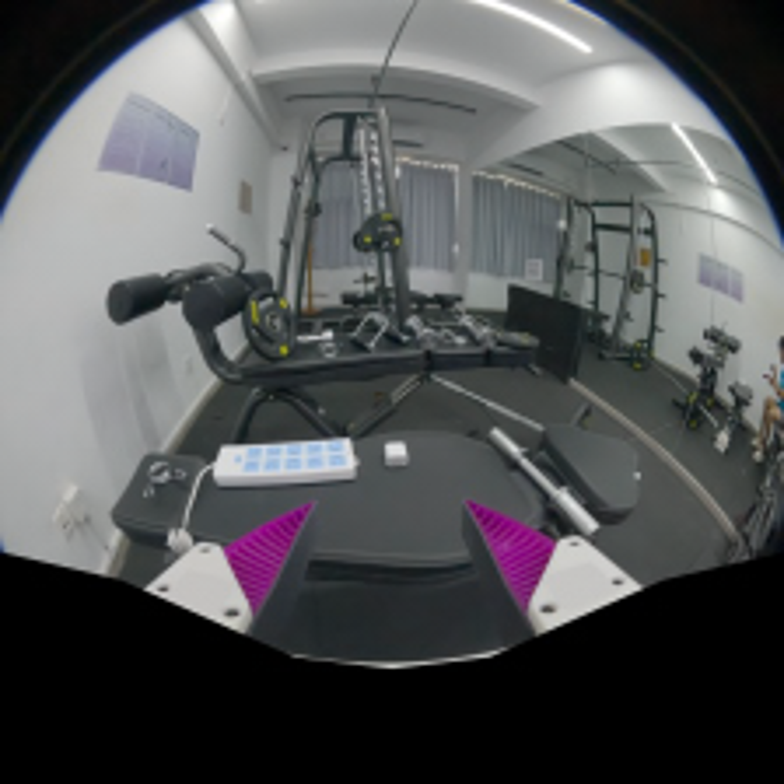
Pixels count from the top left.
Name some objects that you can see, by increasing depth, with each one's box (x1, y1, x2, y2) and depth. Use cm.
- white power strip: [214, 438, 357, 486]; 59.7 cm
- small white box: [385, 441, 410, 466]; 61.8 cm
- black weight plate: [245, 290, 294, 360]; 97.0 cm
- black flat panel: [504, 284, 588, 382]; 241.9 cm
- wall poster: [525, 259, 542, 284]; 274.4 cm
- gray curtain: [312, 161, 458, 270]; 410.0 cm
- gray curtain: [472, 175, 560, 284]; 447.2 cm

